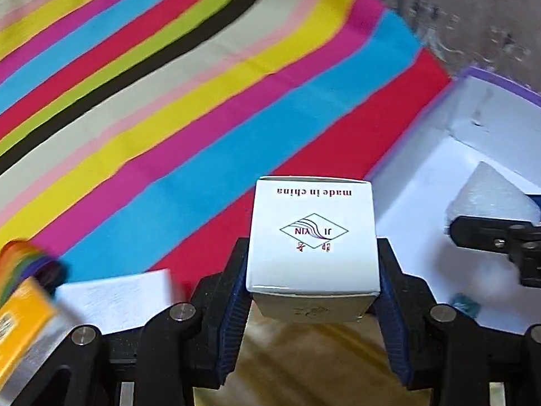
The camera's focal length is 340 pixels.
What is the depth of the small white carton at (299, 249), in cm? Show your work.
Physical span ≈ 4.0 cm
Endpoints: (248, 249), (376, 249)
Apparent span = 376 - 248 = 128 px
Distance from the camera = focal length × physical span / apparent span = 340 × 4.0 / 128 = 10.6 cm
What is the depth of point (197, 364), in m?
0.065
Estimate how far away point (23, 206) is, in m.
0.251
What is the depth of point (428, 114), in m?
0.325
